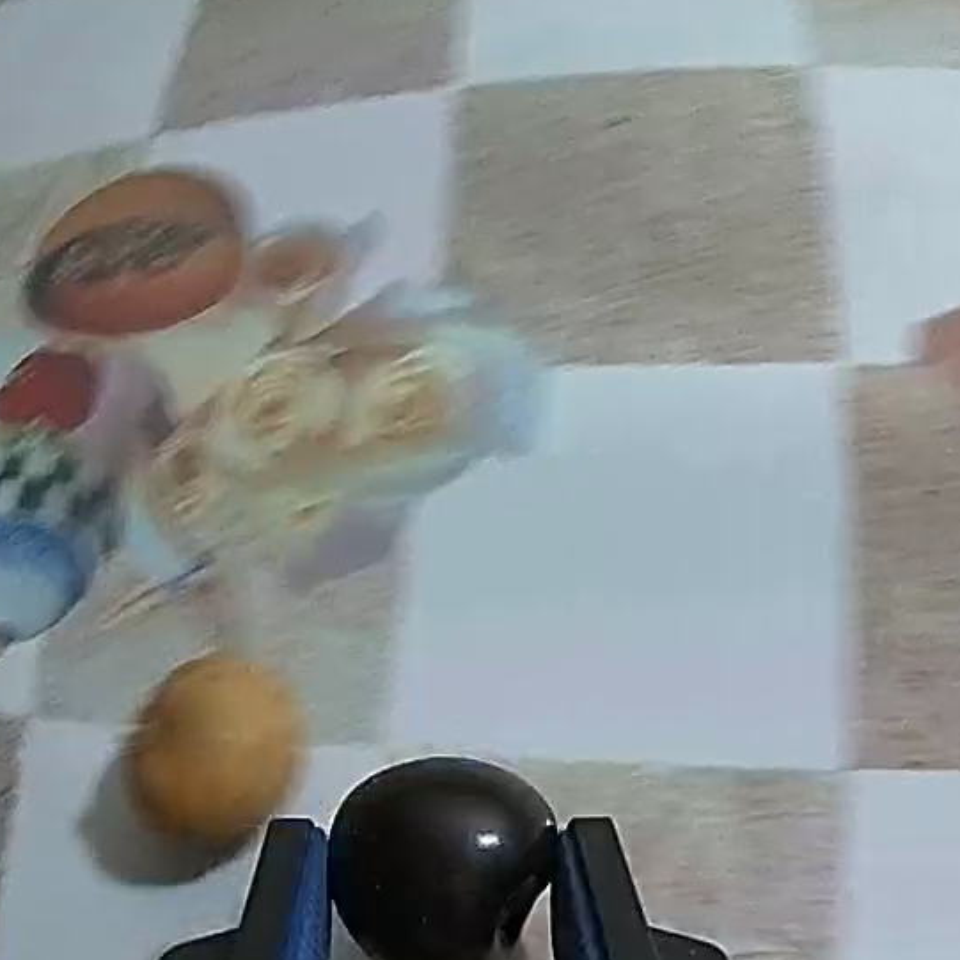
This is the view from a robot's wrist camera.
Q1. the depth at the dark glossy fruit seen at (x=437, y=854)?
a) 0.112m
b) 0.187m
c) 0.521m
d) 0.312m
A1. a) 0.112m

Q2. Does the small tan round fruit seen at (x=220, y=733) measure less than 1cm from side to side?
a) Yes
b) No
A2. b) No

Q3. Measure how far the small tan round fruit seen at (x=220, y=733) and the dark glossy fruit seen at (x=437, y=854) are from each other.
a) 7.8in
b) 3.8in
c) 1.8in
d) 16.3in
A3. c) 1.8in

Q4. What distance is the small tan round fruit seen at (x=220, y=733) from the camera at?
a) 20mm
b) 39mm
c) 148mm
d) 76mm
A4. c) 148mm

